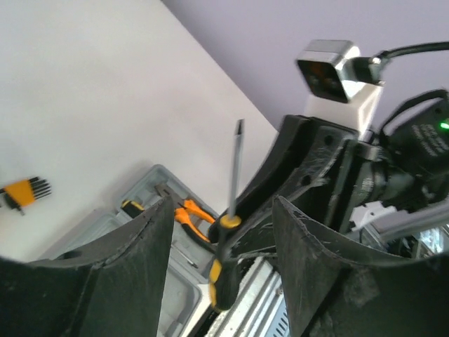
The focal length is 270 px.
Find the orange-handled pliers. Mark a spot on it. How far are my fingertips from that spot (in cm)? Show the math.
Where the fingertips would meet: at (222, 203), depth ~ 14.9 cm
Orange-handled pliers: at (186, 207), depth ~ 48.3 cm
Ahead = object depth - fingertip depth = 48.3 - 14.9 = 33.4 cm
Right of the fingertips ~ -6.9 cm
Down from the fingertips ~ 4.9 cm
Total distance = sqrt(ahead**2 + right**2 + down**2) = sqrt(33.4**2 + (-6.9)**2 + 4.9**2) = 34.5 cm
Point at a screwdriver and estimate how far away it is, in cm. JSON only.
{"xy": [225, 273], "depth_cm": 20.3}
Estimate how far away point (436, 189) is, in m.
0.245
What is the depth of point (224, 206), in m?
0.559
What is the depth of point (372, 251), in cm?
7.6
